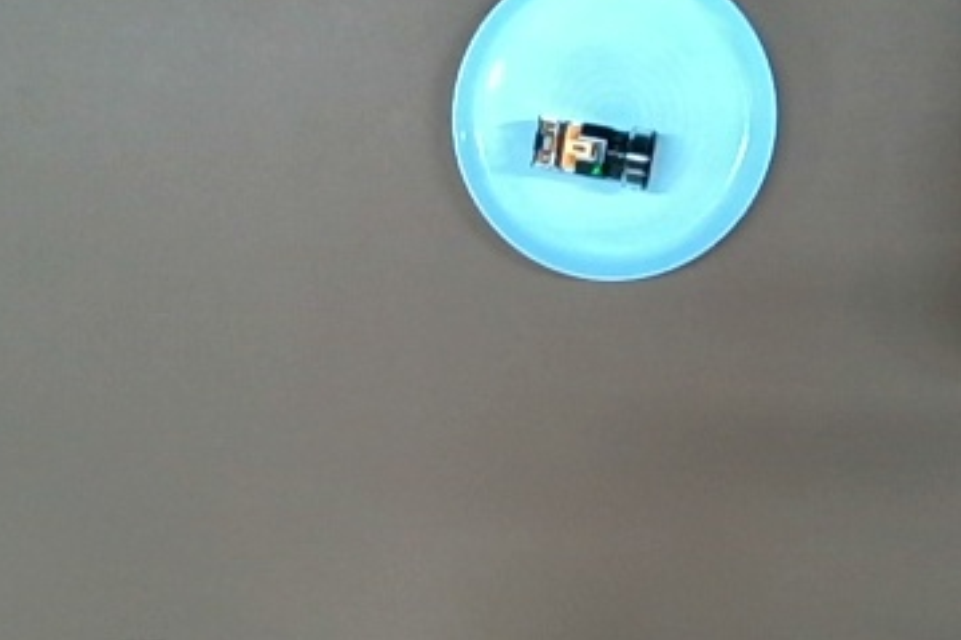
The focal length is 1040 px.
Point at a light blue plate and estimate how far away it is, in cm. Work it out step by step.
Location: (625, 41)
Edges: (453, 116), (774, 116)
Apparent size = 774 − 453 = 321 px
Real size ≈ 18.6 cm
Depth = focal length × real size ÷ apparent size = 1040 × 18.6 ÷ 321 = 60.3 cm
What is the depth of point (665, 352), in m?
0.638
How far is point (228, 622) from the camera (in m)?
0.675
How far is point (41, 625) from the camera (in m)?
0.678
